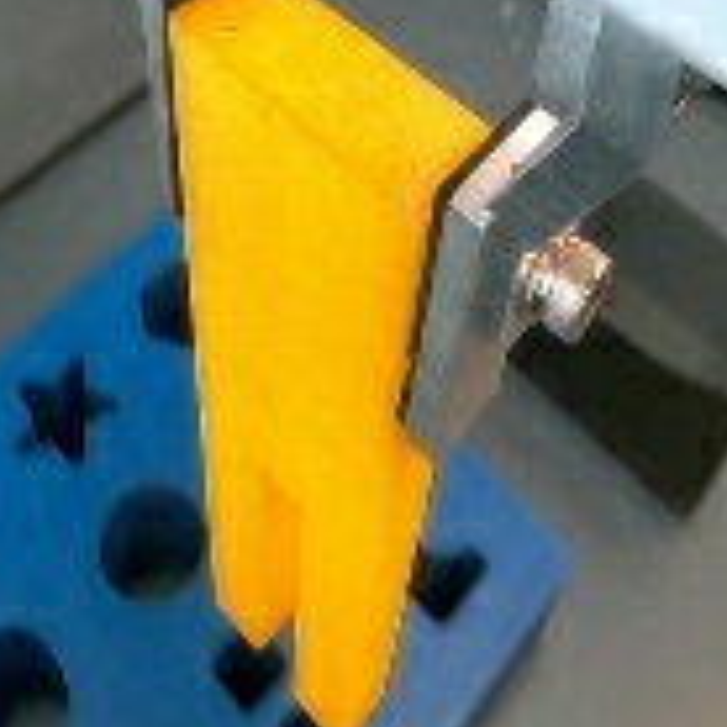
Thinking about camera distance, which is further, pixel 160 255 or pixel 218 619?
pixel 160 255

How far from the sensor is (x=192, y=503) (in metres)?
0.33

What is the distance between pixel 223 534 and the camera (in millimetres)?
213

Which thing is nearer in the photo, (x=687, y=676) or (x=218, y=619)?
(x=218, y=619)

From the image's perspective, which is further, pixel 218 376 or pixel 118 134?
pixel 118 134

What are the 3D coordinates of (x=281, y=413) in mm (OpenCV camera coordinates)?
(-17, 8, 165)

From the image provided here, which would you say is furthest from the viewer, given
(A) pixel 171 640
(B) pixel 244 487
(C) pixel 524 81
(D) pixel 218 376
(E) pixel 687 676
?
(C) pixel 524 81

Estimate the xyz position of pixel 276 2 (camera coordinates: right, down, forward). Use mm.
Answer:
(-15, -45, 139)

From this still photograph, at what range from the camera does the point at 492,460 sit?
413mm

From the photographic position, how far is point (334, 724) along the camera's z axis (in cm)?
22.8

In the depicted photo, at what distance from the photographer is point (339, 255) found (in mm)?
131

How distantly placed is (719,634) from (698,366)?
11.4cm

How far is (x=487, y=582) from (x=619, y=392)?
4.62 inches

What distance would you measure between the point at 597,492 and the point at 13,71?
0.36 metres

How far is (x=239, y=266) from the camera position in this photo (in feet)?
0.50

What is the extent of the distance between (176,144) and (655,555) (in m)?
0.31

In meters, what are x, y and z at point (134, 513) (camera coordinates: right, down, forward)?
(-0.096, 0.047, 0.337)

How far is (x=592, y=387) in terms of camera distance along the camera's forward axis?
412 millimetres

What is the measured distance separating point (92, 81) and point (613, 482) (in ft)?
1.13

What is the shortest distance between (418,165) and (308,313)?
3.1 cm

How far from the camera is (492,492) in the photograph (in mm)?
344

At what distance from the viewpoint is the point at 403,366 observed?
135mm

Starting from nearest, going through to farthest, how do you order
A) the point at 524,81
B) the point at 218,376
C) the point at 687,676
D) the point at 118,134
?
the point at 218,376
the point at 687,676
the point at 118,134
the point at 524,81
